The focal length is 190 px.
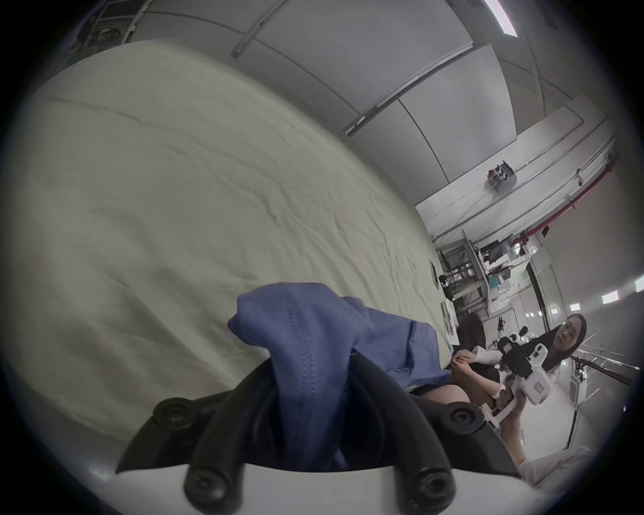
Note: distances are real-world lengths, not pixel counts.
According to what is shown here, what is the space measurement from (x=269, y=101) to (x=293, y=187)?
1.290ft

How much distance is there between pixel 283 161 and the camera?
34.3 centimetres

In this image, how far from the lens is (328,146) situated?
581mm

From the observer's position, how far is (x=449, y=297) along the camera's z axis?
35.76 inches

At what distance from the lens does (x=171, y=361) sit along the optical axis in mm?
113

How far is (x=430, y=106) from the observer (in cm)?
100.5

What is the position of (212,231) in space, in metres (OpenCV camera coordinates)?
(-0.124, -0.031, 0.191)

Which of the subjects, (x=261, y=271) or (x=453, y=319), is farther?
(x=453, y=319)

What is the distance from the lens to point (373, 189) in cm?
69.5

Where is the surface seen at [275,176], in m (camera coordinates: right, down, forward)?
(-0.082, -0.143, 0.308)

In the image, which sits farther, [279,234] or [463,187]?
[463,187]

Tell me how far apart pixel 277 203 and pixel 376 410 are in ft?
0.94

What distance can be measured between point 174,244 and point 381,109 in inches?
60.60

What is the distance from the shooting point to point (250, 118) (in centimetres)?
33.0

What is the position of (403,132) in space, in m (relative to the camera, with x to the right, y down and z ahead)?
(0.657, -1.023, 1.236)

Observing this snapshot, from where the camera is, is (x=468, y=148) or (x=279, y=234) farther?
(x=468, y=148)

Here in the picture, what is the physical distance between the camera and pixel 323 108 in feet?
3.54

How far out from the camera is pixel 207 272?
17.2cm

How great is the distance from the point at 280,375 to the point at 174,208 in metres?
0.20

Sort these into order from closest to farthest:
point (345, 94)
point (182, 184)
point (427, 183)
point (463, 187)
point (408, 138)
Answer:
point (182, 184)
point (345, 94)
point (408, 138)
point (427, 183)
point (463, 187)

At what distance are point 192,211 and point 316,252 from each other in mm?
190

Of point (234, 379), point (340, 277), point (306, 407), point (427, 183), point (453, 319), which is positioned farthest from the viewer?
point (427, 183)

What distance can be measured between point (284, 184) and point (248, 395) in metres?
0.32
